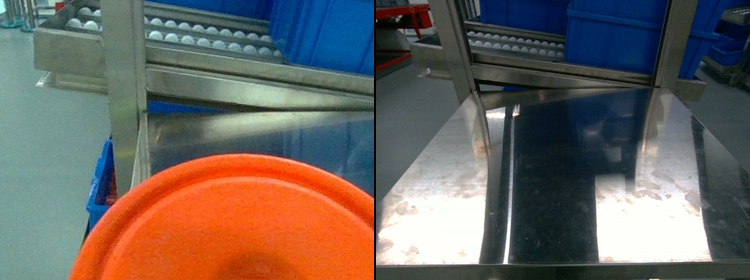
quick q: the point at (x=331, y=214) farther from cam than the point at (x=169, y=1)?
No
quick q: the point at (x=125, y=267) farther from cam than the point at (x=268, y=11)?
No
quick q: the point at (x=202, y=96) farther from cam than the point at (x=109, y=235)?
Yes
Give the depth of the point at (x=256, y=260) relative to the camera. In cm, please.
6.8
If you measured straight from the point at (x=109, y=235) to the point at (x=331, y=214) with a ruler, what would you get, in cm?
3.7
